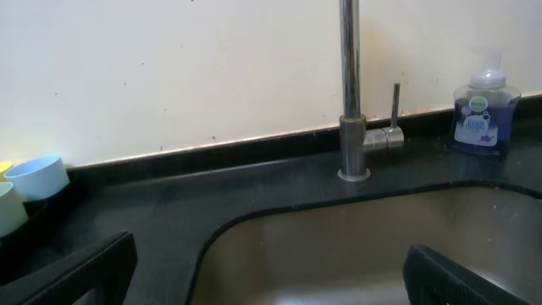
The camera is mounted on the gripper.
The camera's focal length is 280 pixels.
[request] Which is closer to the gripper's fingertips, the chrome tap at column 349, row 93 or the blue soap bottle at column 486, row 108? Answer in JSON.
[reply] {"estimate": "chrome tap"}
